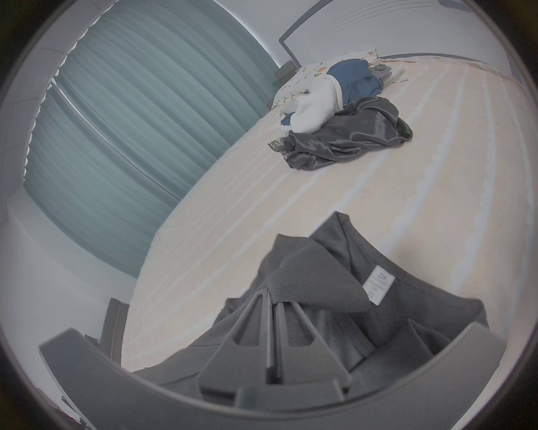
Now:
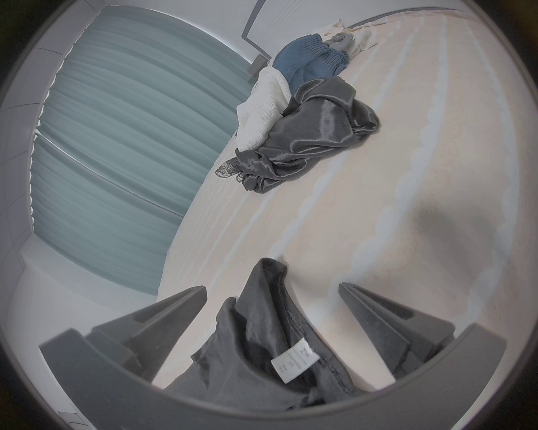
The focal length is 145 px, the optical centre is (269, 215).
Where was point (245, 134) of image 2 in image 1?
[303, 120]
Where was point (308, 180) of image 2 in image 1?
[360, 163]
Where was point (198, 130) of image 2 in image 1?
[215, 117]
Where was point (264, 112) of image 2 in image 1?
[325, 107]
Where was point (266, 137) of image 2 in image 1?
[320, 127]
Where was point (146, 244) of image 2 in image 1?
[135, 221]
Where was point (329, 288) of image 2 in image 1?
[392, 226]
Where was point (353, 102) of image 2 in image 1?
[398, 118]
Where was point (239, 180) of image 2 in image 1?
[286, 157]
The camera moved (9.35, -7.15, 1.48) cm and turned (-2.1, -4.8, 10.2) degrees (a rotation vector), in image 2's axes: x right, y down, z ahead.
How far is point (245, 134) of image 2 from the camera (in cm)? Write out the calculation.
In image 1: (303, 120)
Lens distortion: too large to triangulate
Depth by eye ≈ 22.6 cm
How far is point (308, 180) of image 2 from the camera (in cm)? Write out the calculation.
In image 1: (360, 163)
Lens distortion: too large to triangulate
Depth by eye ≈ 16.4 cm
